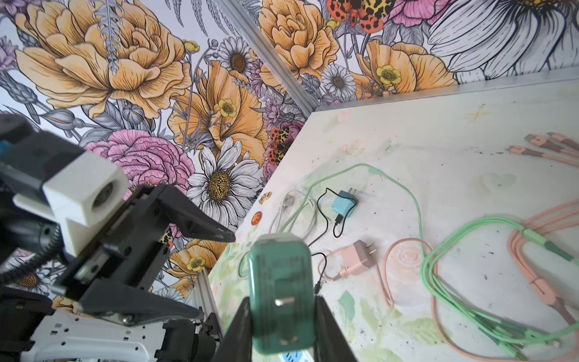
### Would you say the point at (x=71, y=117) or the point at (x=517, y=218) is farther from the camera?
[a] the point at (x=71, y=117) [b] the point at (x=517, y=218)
a

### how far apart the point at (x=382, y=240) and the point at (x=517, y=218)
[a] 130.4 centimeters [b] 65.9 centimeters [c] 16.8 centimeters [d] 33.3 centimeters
c

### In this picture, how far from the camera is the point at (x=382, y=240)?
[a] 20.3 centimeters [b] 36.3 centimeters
b

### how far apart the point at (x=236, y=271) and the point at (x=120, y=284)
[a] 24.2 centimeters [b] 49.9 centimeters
b

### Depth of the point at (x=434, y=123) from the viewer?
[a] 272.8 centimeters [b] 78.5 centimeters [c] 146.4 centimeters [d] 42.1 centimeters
d

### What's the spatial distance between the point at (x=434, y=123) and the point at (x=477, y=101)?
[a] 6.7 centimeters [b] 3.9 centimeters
a

